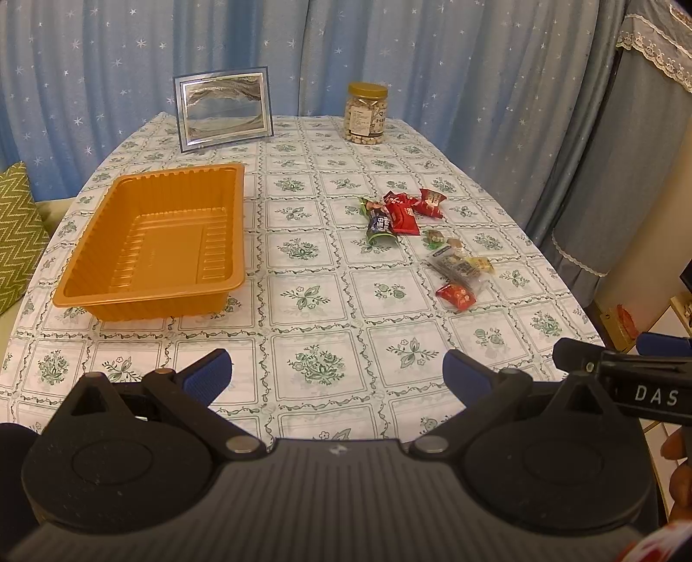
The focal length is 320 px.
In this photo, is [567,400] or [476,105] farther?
[476,105]

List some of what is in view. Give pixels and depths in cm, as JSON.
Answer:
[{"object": "orange tray", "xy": [160, 242], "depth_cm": 40.9}]

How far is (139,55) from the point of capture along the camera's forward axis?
25.38 inches

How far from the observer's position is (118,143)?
2.695 ft

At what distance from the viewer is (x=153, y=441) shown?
54 mm

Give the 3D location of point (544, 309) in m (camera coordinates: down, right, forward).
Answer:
(0.051, 0.290, 0.384)

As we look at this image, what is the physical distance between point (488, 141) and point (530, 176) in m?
0.372

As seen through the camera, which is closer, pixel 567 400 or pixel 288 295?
pixel 567 400

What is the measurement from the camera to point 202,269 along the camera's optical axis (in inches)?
15.01

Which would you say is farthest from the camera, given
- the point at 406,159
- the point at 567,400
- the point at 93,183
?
the point at 406,159

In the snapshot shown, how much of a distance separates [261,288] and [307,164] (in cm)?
34.0

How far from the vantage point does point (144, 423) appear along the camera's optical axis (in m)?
0.059

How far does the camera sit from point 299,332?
33.2 centimetres

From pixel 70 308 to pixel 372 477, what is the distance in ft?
1.397

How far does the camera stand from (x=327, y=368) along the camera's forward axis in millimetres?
303

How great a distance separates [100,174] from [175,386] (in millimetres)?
699

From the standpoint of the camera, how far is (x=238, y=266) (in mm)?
301

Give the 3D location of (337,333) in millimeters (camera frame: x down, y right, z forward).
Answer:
(63, -1, 336)
